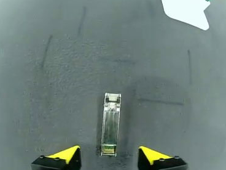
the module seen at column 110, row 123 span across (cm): 1.5
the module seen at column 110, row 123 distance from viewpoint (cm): 11.8
